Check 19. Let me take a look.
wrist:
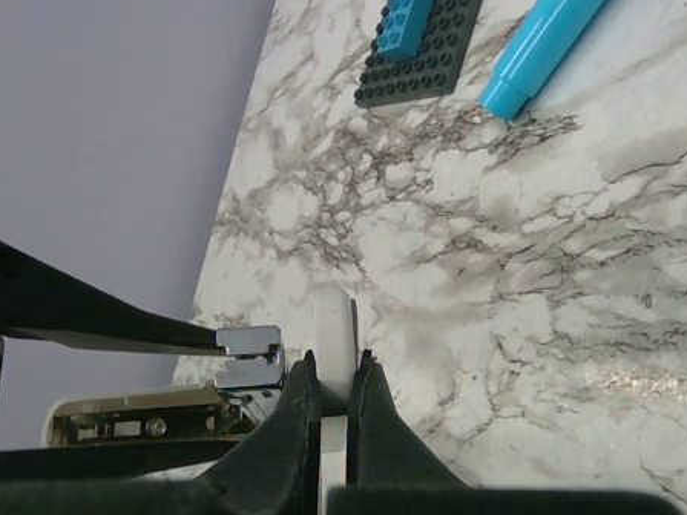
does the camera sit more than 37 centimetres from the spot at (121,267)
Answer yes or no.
yes

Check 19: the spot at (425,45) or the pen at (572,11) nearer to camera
the pen at (572,11)

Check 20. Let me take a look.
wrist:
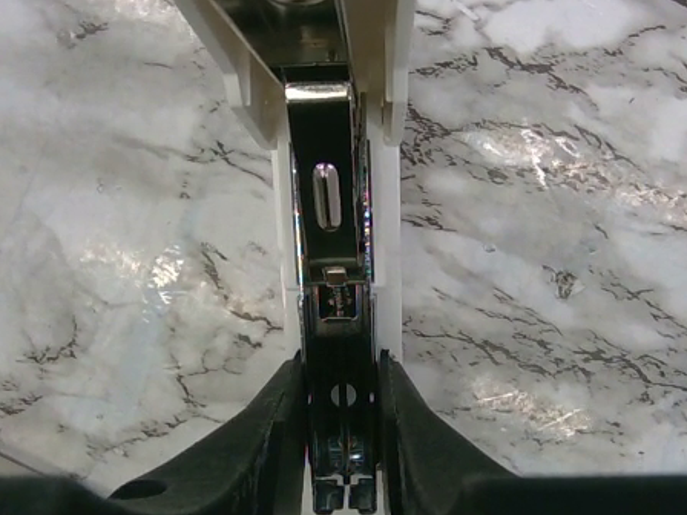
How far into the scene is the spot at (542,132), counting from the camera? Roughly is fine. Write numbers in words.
fifteen centimetres

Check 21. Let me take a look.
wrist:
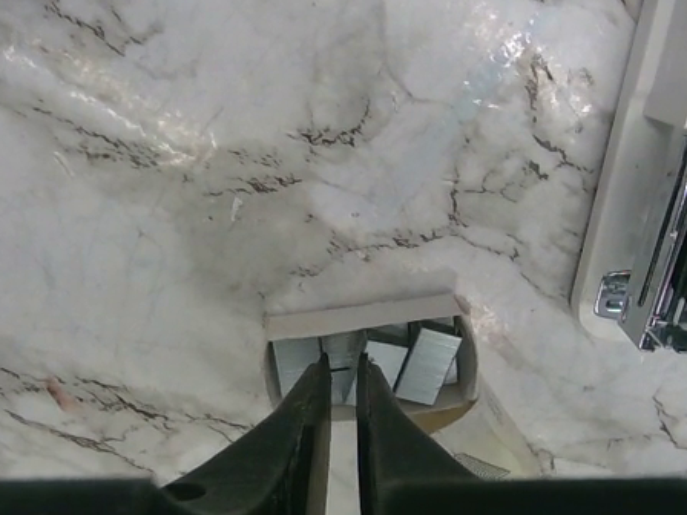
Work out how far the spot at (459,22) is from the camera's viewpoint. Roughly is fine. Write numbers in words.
fourteen centimetres

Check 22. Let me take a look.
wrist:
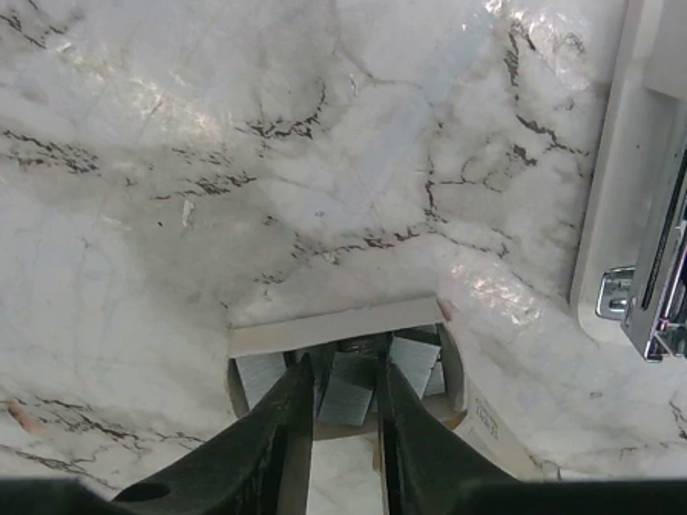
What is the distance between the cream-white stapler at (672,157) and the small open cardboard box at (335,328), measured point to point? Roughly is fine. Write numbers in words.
eight centimetres

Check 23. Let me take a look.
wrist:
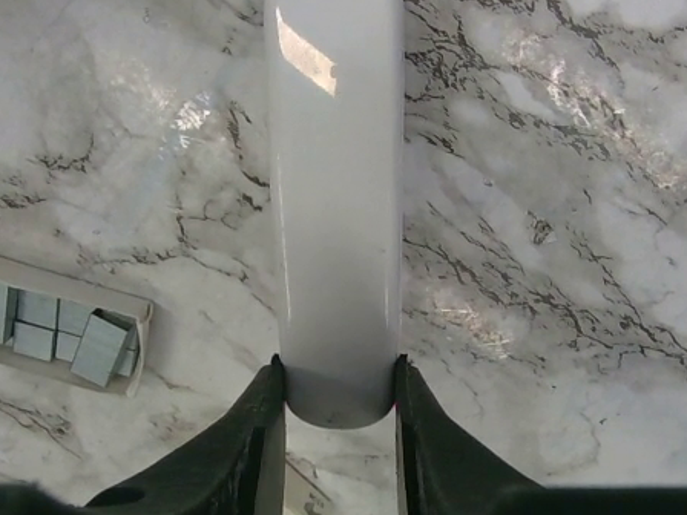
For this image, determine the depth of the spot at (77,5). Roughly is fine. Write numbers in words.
sixteen centimetres

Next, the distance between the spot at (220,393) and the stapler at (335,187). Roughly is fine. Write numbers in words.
eleven centimetres

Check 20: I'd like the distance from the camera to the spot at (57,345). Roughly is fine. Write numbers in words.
seventeen centimetres

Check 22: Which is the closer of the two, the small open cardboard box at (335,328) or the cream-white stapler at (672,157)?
the cream-white stapler

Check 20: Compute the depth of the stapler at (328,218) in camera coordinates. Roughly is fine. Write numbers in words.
twelve centimetres

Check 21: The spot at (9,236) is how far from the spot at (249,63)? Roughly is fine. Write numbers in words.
eight centimetres

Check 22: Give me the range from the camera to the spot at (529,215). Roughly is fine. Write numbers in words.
fourteen centimetres

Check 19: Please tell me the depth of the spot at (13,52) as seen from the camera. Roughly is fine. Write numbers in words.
seventy-two centimetres

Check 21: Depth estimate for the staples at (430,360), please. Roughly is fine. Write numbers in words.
seventeen centimetres

